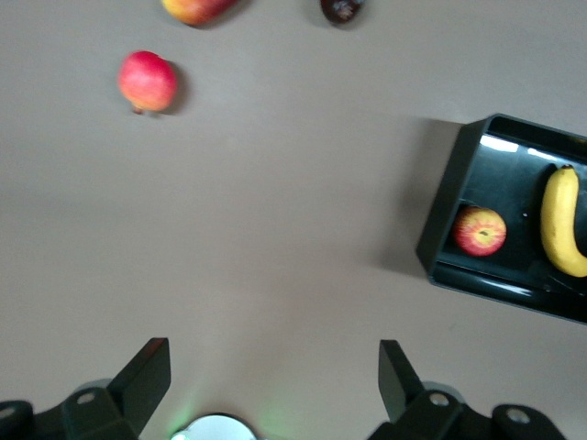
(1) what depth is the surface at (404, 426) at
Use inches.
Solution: 3.4
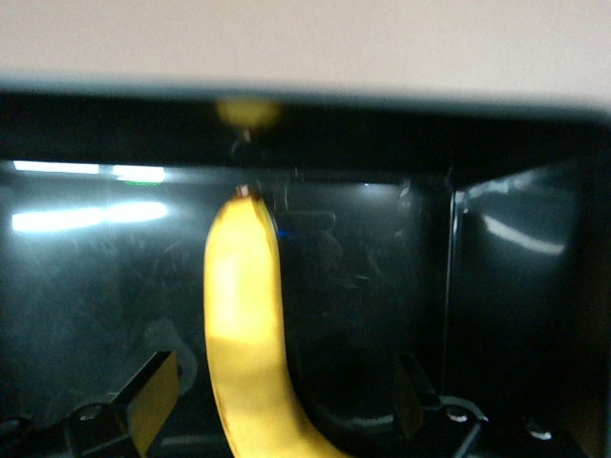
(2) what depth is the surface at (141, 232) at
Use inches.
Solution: 7.8
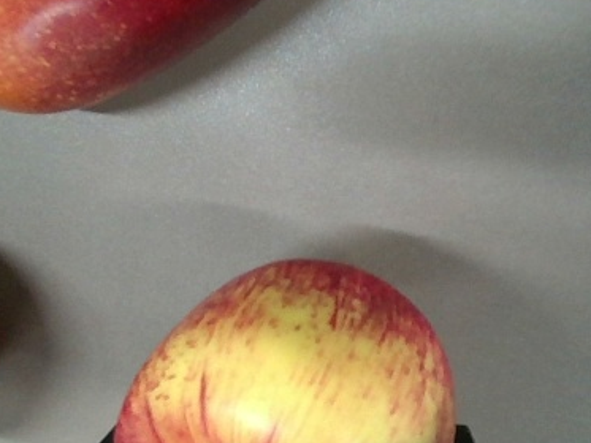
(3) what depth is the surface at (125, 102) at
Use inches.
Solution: 7.7
